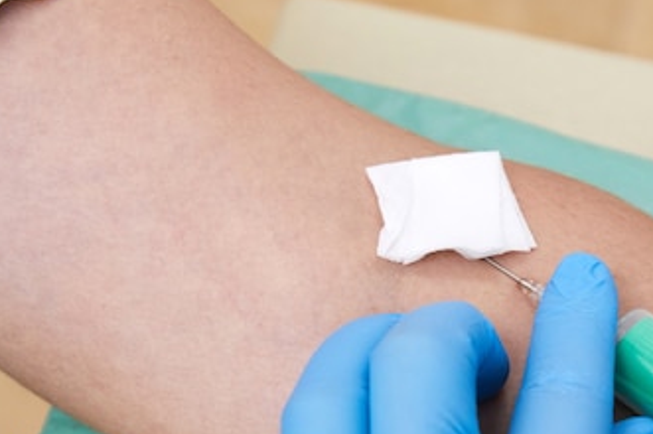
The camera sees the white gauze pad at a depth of 42 cm.
